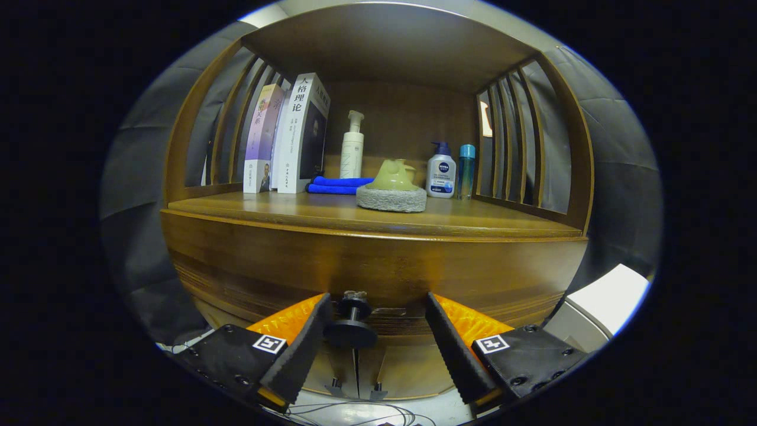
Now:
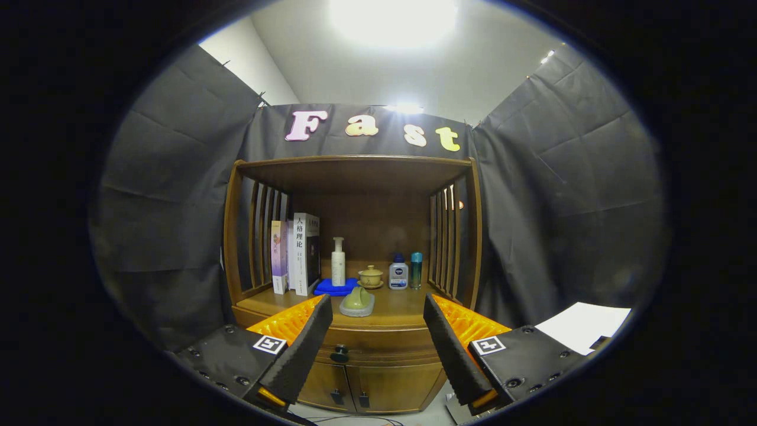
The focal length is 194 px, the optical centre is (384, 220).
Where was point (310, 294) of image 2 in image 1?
[301, 192]
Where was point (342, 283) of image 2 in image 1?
[356, 176]
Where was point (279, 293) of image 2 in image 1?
[250, 192]
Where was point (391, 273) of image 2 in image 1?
[431, 169]
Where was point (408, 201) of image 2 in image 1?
[449, 95]
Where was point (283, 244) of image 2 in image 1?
[272, 114]
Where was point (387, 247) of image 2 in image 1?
[422, 143]
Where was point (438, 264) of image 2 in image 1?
[494, 169]
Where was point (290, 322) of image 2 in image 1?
on the gripper
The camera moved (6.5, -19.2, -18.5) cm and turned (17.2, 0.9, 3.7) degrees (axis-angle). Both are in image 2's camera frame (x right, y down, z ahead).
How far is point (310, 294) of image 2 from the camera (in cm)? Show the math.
In image 1: (301, 192)
Lens distortion: too large to triangulate
Depth: about 48.2 cm
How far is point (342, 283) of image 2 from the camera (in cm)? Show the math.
In image 1: (356, 176)
Lens distortion: too large to triangulate
Depth: about 55.5 cm
